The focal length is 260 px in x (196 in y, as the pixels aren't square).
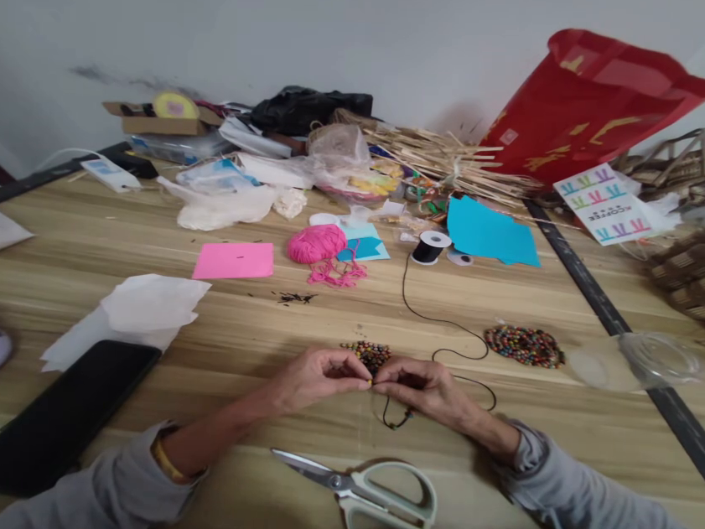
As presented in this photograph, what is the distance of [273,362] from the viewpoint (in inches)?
12.93

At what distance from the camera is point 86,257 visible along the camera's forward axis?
1.424 ft

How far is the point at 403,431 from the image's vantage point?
0.280m

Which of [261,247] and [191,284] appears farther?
[261,247]

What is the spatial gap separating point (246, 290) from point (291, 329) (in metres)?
0.117

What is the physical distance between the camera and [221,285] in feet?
1.373

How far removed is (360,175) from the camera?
632 millimetres

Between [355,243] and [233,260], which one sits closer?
[233,260]

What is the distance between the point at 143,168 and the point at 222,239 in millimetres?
327

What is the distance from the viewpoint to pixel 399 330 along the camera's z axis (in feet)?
1.269

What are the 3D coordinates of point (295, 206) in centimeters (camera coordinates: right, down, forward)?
(-12.5, -16.8, 58.6)

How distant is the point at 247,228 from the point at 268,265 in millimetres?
140

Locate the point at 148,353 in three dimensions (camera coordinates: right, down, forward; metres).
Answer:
(-0.250, 0.145, 0.319)

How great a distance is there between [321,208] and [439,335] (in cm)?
46.0

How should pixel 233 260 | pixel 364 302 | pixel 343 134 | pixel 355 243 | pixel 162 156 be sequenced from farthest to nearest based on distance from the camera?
pixel 162 156, pixel 343 134, pixel 355 243, pixel 233 260, pixel 364 302

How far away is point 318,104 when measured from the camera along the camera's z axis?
2.234 feet

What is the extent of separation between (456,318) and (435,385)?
17.9cm

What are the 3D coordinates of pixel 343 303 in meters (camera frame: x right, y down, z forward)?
(-0.014, 0.083, 0.416)

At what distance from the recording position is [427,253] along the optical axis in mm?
508

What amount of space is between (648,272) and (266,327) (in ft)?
2.900

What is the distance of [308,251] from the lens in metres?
0.440

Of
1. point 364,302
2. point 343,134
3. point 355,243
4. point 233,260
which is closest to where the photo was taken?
point 364,302

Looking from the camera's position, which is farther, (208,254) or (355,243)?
(355,243)
